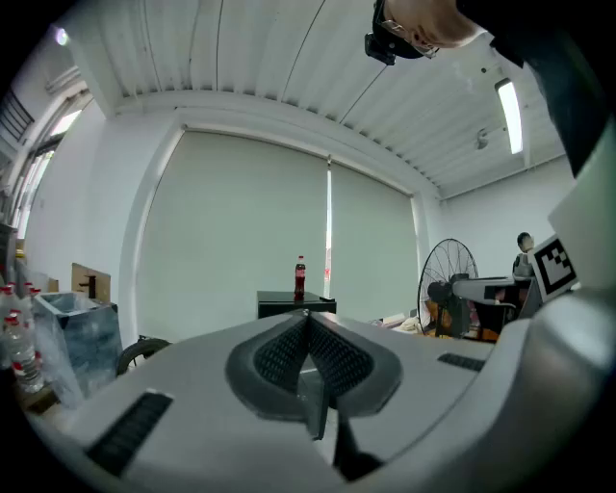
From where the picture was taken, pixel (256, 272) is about 112.4 cm away.
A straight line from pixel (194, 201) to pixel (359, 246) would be 165.9 cm long.
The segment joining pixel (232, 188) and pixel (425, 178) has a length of 317.9 cm.
